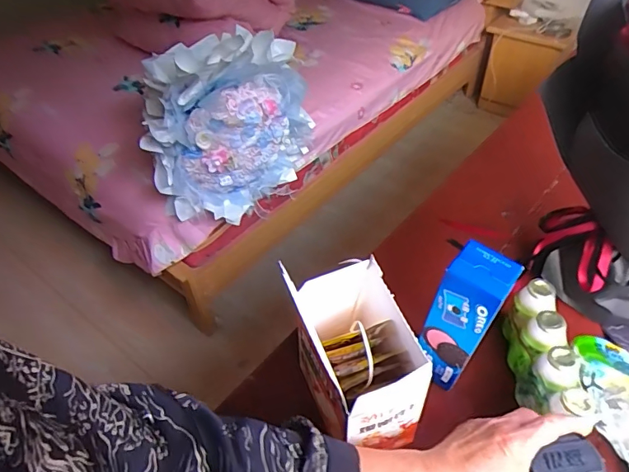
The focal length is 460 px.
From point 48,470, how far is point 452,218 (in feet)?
2.07

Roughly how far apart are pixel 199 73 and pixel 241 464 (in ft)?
3.32

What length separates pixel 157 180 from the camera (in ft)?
3.98

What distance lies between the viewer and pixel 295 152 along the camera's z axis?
1478mm

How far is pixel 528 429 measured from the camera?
0.38 meters

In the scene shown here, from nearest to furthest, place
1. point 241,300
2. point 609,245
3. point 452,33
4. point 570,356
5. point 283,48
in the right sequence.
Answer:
point 570,356, point 609,245, point 283,48, point 241,300, point 452,33

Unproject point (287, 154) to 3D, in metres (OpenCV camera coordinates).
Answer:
(-0.085, -0.252, 1.440)

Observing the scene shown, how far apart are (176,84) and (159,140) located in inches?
6.01

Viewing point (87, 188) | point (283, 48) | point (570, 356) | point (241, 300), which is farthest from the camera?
point (241, 300)

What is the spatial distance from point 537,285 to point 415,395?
217mm

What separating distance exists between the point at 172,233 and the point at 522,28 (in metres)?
2.24

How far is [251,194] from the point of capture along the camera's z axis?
1393 mm

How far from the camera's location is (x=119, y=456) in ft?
0.90

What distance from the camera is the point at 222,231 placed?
1438mm

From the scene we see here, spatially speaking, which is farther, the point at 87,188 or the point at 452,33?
the point at 452,33

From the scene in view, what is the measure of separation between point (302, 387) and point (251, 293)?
124.2cm

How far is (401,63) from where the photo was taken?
78.94 inches

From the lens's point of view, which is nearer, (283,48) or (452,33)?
(283,48)

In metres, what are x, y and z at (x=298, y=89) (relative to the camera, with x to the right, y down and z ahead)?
(-0.045, -0.399, 1.266)

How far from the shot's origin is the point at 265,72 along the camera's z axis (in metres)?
1.17

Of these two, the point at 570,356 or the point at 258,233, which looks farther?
the point at 258,233

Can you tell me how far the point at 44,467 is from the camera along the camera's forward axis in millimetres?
226

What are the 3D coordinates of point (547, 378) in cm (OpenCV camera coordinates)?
(23.3, 14.2, 46.4)
